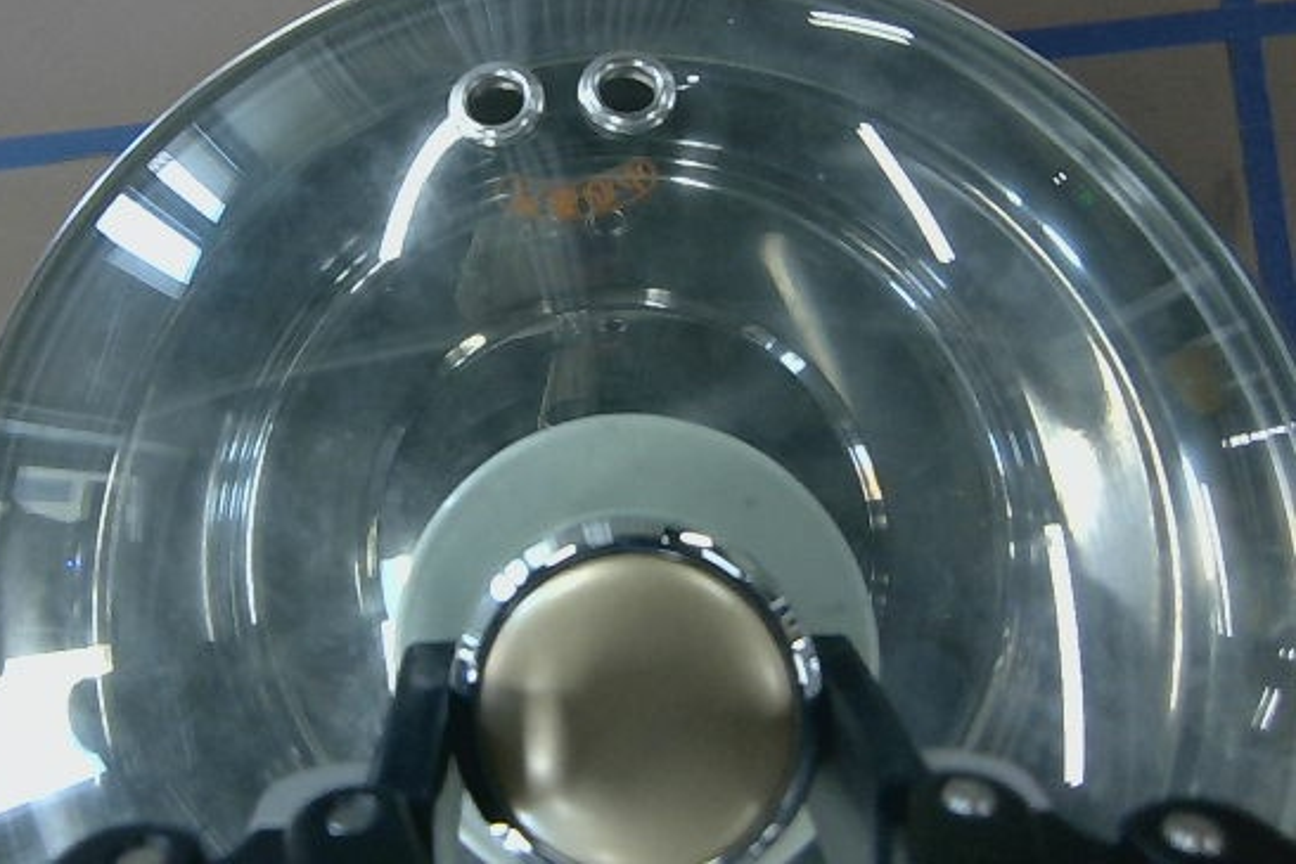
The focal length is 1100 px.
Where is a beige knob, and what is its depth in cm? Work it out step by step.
Position in the image: (640, 697)
Edges: (479, 708), (799, 708)
Size in pixels = 799 - 479 = 320 px
Actual size ≈ 3.9 cm
Depth = focal length * actual size / size in pixels = 1100 * 3.9 / 320 = 13.4 cm
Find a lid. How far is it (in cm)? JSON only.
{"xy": [1076, 472], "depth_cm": 19.3}
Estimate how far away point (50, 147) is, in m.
0.338
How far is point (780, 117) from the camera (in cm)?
20.0
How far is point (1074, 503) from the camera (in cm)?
19.4
